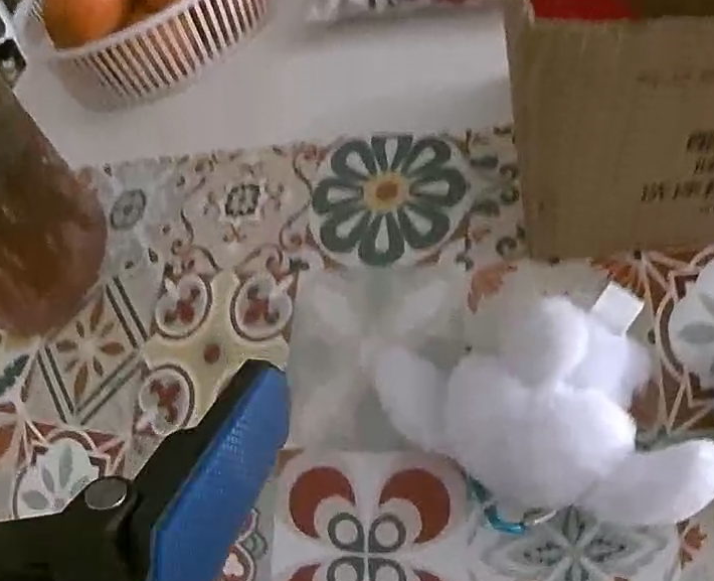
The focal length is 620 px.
Operator: Figure out whether pixel (439,433) or pixel (584,493) is nearer the camera.
Robot: pixel (584,493)
Operator: What's the range from the camera to pixel (694,354)?
Robot: 26.7 cm
Operator: For this image, determine the depth of pixel (663,409).
Robot: 26.1 cm
Operator: Please determine how far apart pixel (499,417) and pixel (86,440) are.
Robot: 24.5 cm
Operator: What is the distance between the camera and pixel (499,417)?
Robot: 23.1 cm
Operator: i need the depth for pixel (86,440)
Robot: 33.8 cm
Operator: Tell me the distance from the viewpoint to pixel (117,364).
Robot: 35.6 cm
